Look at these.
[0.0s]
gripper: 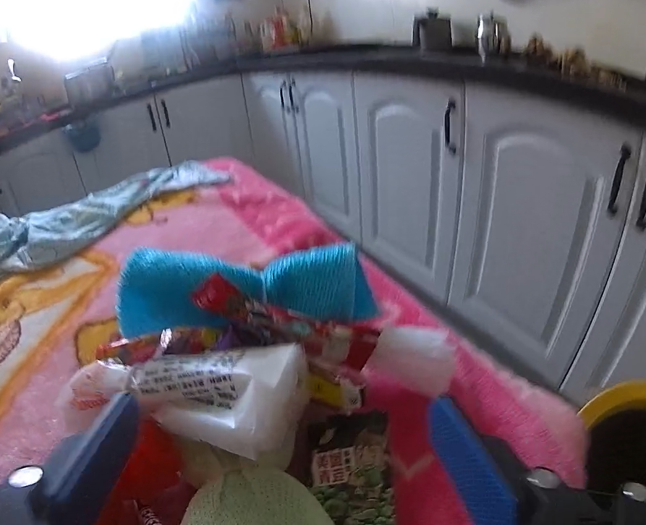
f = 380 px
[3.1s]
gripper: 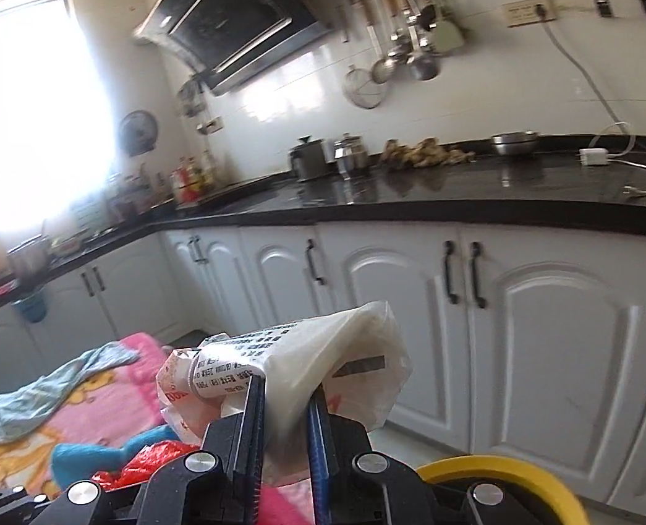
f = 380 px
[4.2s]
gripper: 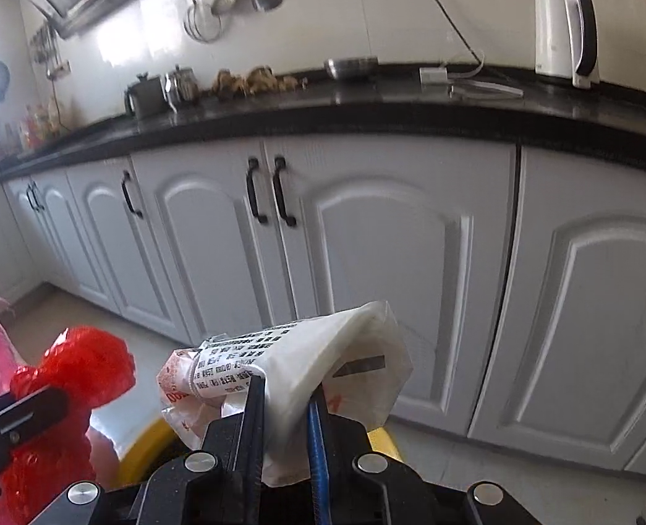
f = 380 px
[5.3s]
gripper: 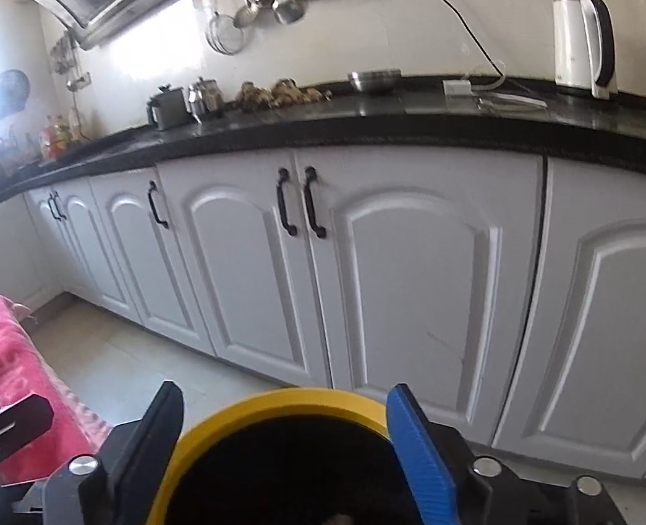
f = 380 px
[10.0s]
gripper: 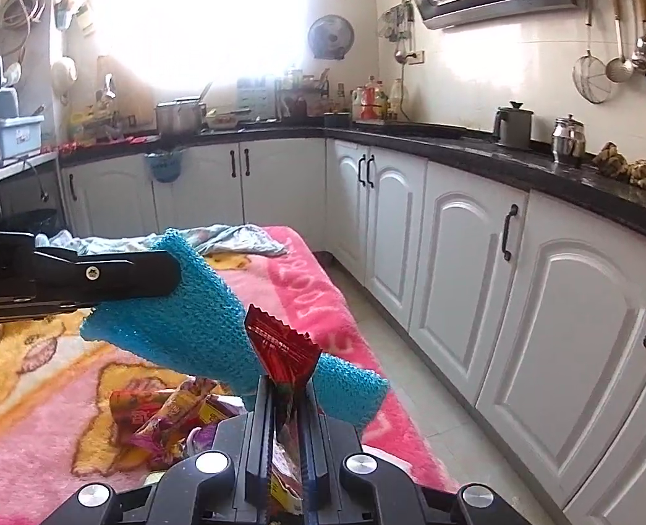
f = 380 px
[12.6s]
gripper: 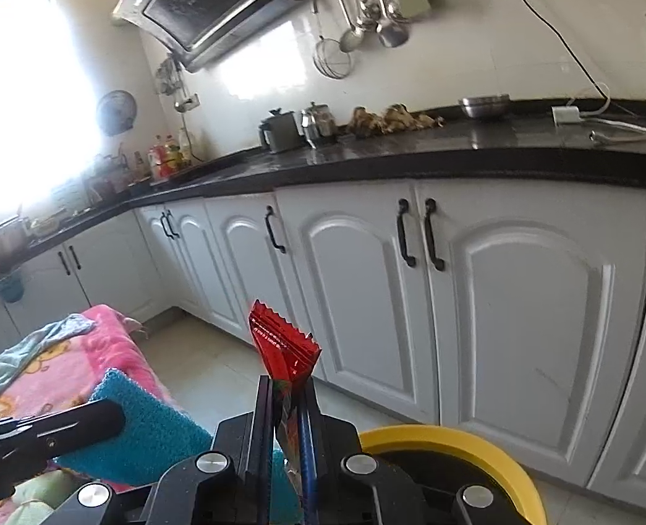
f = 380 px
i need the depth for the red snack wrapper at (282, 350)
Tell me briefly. 4.3 inches.
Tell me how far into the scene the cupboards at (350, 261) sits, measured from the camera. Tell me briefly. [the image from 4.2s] Roughly 25.2 inches from the viewpoint.
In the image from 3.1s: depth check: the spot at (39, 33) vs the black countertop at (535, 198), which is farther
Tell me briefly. the spot at (39, 33)
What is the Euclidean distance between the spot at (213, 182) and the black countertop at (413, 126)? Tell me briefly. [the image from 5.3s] Estimated: 17.2 inches.
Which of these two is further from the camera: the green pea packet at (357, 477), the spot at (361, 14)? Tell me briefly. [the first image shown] The spot at (361, 14), by depth.
